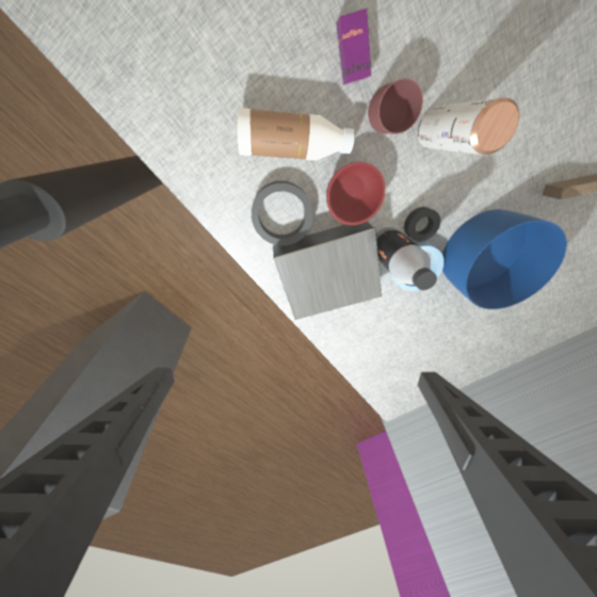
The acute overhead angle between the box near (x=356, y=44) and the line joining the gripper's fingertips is 75 deg.
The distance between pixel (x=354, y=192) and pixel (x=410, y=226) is 4.6 in.
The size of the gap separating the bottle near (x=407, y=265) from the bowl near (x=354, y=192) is 1.9 in.
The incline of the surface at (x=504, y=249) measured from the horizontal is 0 deg.
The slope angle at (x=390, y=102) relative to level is 0 deg.
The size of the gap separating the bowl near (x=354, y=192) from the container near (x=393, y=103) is 1.7 in.
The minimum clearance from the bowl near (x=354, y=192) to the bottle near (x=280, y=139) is 0.5 in.
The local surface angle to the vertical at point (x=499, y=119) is 90 deg.
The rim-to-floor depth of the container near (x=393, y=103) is 1.6 in.
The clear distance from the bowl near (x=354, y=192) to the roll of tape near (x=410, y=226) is 2.9 in.
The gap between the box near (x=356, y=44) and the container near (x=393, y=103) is 0.8 in.
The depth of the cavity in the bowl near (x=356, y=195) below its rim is 1.4 in.
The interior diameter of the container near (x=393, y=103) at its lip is 2.2 in.
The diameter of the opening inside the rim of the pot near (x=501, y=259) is 6.5 in.
